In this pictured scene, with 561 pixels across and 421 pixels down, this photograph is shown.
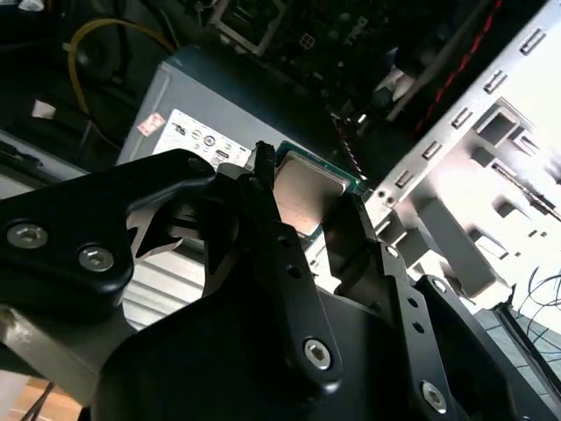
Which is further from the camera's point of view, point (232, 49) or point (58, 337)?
point (232, 49)

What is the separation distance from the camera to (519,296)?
61.13 inches

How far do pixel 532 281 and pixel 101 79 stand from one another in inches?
70.62

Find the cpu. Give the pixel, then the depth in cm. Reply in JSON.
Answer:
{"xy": [308, 196], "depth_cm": 15.4}

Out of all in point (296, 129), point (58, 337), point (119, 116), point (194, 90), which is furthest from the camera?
point (119, 116)

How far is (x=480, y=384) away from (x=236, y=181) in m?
0.091

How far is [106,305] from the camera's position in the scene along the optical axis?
0.219 feet

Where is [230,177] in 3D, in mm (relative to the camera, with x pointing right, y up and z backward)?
(-17, 11, -122)

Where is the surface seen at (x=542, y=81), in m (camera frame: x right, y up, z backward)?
(0.263, 0.126, -0.343)

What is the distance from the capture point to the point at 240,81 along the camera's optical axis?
0.241 m

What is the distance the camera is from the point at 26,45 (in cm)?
26.8

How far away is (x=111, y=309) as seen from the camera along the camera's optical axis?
0.069 metres

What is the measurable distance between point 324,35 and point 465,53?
6.09 inches

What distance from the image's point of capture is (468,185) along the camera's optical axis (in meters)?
0.397

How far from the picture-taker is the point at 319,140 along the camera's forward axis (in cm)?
23.9

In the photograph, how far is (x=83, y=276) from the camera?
6.4 cm

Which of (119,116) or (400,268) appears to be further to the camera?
(119,116)

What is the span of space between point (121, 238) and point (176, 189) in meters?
0.028
